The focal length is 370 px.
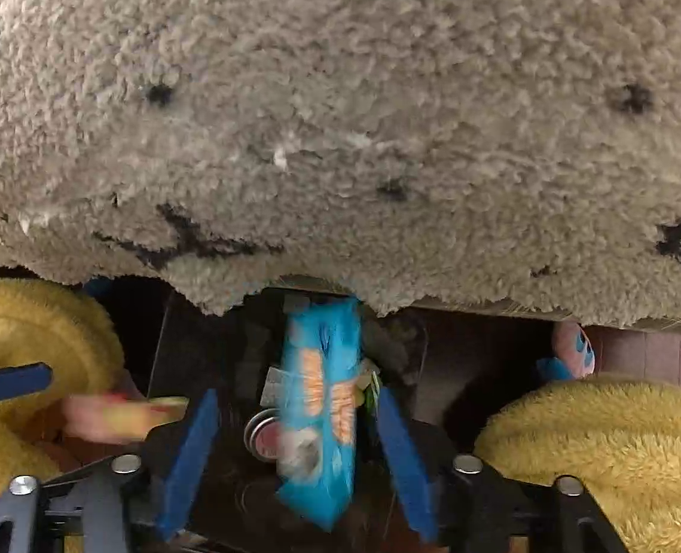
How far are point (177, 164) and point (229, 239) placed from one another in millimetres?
45

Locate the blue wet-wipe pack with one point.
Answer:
(321, 419)

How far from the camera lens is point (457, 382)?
0.345 metres

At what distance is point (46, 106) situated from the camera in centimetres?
7.3

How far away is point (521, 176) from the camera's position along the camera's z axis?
0.079 metres

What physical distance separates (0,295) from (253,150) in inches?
14.74

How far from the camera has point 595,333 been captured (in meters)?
0.364

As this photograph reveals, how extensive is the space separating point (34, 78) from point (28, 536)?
0.113 m

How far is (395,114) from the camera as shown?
2.85 inches

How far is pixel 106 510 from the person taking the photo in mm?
50

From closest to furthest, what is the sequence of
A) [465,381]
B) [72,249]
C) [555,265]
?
1. [555,265]
2. [72,249]
3. [465,381]

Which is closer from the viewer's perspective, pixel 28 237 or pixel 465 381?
pixel 28 237

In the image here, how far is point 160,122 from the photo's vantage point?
0.269ft

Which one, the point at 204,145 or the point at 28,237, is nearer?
the point at 204,145

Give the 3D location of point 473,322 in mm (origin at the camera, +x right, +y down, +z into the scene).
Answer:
(134, 44, 350)

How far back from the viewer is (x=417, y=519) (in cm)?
7.1

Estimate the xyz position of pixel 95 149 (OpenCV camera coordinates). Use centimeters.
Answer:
(-7.4, -4.2, 9.1)

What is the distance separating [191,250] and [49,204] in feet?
0.234
